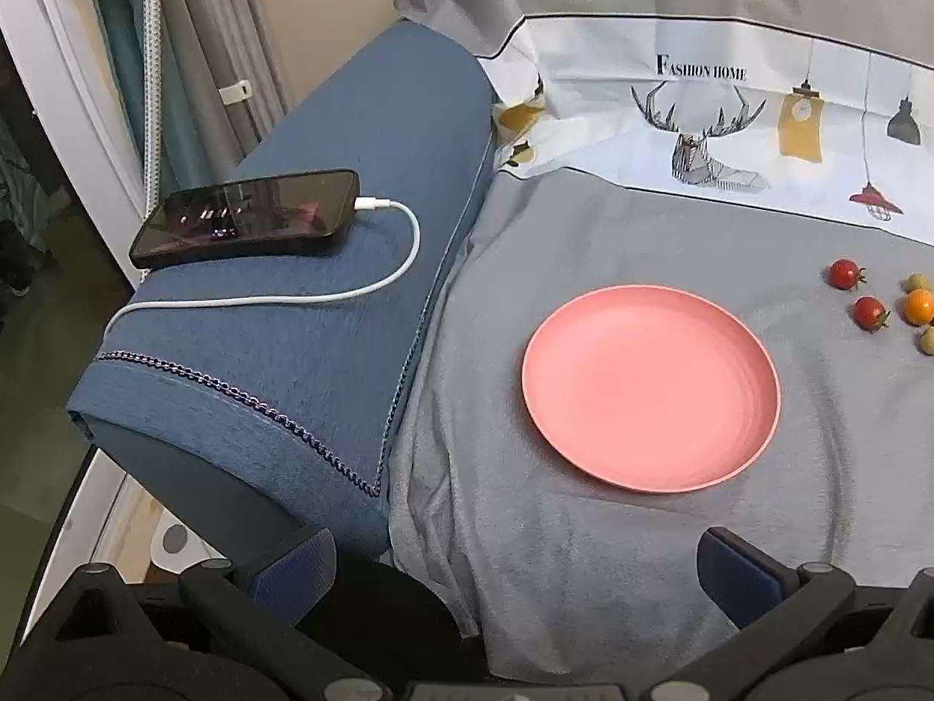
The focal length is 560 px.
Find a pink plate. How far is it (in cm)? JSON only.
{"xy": [645, 384], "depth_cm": 43.5}
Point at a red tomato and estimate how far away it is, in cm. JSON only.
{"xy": [844, 275], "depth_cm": 49.1}
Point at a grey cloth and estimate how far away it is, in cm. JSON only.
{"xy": [574, 573], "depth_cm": 35.1}
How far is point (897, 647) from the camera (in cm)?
6.1
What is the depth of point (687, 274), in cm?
52.1
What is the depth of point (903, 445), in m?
0.38
